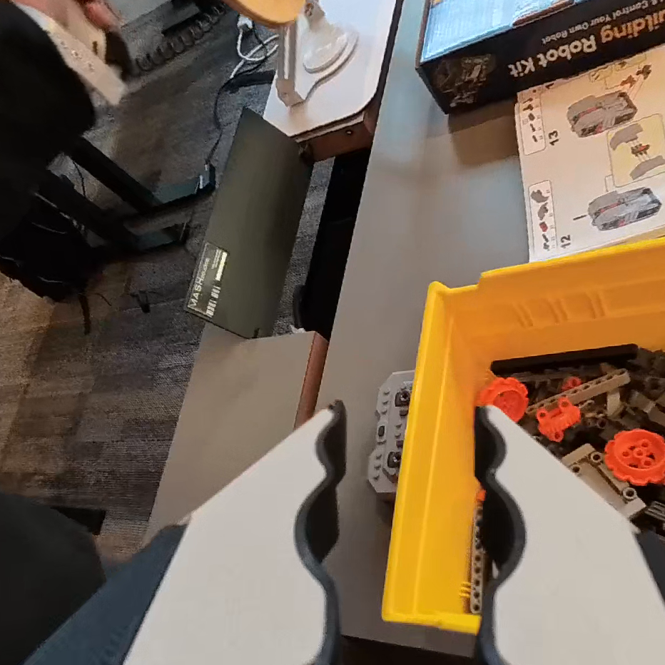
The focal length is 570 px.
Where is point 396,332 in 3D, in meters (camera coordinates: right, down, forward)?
(0.059, 0.004, 0.515)

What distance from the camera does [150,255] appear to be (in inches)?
92.43

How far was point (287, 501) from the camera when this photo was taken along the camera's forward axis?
0.317 feet

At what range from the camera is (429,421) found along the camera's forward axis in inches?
13.63

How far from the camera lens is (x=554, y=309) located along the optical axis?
1.185ft

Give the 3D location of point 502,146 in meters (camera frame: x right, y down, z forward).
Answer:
(0.159, -0.160, 0.553)

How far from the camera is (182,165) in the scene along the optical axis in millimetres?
2510

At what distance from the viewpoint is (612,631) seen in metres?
0.064

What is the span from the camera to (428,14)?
598 mm

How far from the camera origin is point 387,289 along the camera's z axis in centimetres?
54.7

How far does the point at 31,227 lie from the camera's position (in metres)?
2.364

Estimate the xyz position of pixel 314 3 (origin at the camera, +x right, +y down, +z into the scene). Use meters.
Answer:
(-0.010, -0.391, 0.837)

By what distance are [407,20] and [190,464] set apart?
1.798 feet
